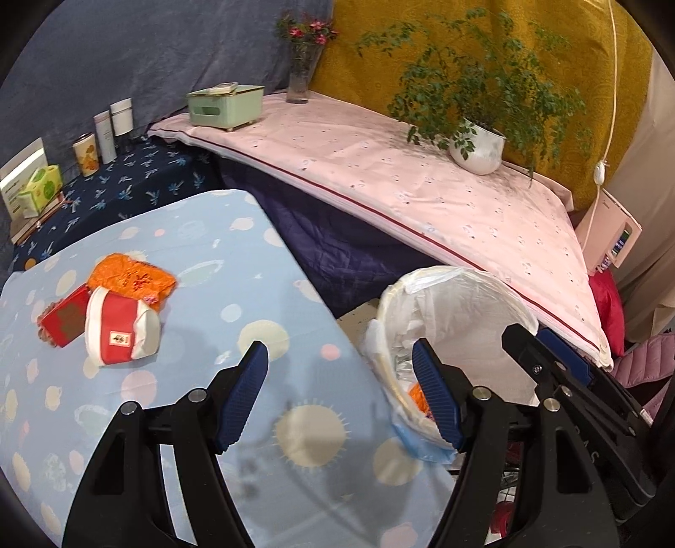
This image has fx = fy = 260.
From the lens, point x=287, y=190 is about sixty-eight centimetres away.
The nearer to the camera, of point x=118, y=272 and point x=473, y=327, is point x=118, y=272.
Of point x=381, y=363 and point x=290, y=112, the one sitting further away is point x=290, y=112.
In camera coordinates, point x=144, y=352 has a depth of twenty centimetres.
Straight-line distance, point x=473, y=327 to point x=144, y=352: forty-six centimetres.
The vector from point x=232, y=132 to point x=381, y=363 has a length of sixty-one centimetres.
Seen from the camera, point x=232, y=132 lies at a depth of fifty-four centimetres.
